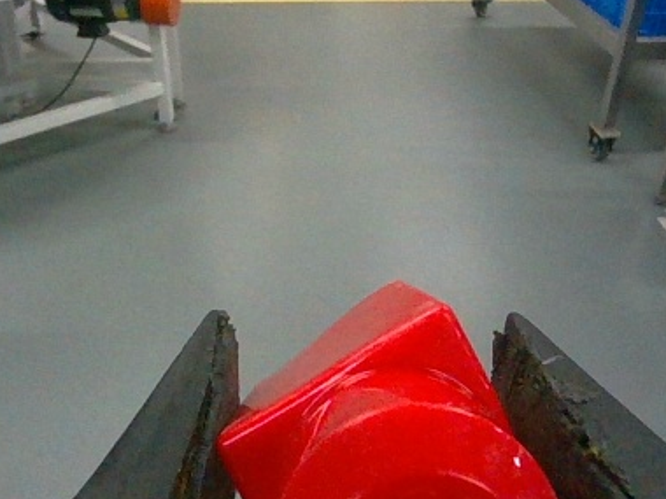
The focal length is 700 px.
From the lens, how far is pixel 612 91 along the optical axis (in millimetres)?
2157

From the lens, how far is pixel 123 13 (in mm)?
1990

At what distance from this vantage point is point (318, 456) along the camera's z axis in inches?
2.74

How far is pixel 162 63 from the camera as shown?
2249 millimetres

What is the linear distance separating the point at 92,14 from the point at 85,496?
2.174 m

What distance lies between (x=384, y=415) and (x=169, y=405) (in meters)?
0.024

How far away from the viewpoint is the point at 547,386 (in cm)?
8.1

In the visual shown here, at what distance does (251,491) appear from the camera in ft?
0.269

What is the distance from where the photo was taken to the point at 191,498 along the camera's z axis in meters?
0.071

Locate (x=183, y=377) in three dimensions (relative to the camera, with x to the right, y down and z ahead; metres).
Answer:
(-0.017, 0.015, 0.081)

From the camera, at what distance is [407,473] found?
67 millimetres

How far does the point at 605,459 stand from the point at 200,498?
4.1 cm

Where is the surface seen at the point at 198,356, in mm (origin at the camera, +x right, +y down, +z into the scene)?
(-16, 13, 83)

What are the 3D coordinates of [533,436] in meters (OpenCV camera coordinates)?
(0.023, 0.022, 0.084)

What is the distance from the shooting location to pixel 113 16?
200.3 cm
